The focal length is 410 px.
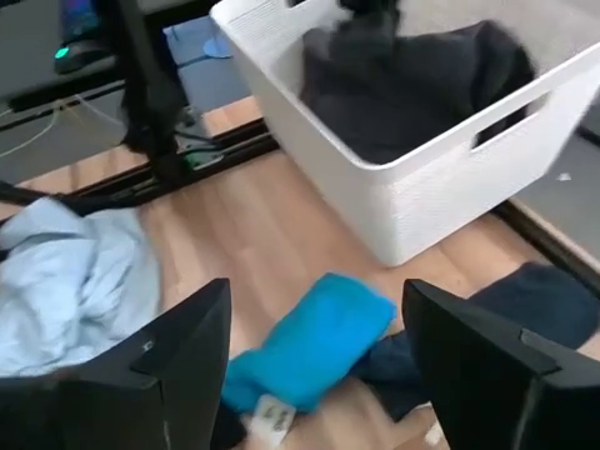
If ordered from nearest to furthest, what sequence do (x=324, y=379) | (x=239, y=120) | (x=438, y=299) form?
(x=438, y=299) → (x=324, y=379) → (x=239, y=120)

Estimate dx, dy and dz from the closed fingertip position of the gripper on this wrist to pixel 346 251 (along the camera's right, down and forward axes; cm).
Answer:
(5.3, 1.6, 42.2)

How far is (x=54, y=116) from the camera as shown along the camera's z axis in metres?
2.534

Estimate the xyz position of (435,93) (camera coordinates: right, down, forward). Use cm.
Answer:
(14.5, -14.1, 43.9)

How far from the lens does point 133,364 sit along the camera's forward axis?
6.1cm

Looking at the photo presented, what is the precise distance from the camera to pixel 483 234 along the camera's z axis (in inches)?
20.51

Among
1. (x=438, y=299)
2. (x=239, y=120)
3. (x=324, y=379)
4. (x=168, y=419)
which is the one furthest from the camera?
(x=239, y=120)

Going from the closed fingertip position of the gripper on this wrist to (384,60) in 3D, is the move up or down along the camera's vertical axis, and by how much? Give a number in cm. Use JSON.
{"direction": "up", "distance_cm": 18.7}

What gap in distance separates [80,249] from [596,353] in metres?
0.605

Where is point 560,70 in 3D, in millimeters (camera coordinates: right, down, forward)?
(218, -130, 346)

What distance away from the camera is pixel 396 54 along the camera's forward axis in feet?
1.395

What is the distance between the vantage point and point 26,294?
0.472m

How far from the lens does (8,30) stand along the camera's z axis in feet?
3.475

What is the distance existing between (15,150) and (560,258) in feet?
9.056

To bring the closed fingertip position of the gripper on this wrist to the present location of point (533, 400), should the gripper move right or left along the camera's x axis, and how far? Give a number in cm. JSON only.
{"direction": "right", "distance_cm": 2.8}

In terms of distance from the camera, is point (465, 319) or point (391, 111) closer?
point (465, 319)

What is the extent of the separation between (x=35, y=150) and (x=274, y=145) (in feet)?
7.247

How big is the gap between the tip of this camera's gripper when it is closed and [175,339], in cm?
4.9

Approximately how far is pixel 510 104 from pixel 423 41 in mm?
137

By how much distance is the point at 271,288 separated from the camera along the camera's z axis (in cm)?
50.9

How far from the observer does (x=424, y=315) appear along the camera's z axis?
94 mm

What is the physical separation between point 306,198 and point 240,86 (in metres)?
1.956

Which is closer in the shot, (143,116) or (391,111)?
(391,111)

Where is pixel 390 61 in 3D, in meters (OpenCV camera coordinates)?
(0.093, -0.169, 0.424)

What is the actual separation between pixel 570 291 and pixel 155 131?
523 millimetres

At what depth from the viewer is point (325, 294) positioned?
1.456 feet

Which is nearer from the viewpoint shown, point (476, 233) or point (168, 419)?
point (168, 419)
